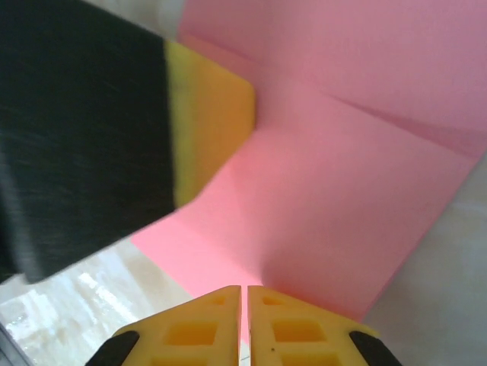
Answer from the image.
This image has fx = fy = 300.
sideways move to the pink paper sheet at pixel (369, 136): Right 3 centimeters
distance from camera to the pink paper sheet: 8 centimeters
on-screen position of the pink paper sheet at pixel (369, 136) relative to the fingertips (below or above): Above
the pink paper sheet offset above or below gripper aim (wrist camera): Up 5 centimeters
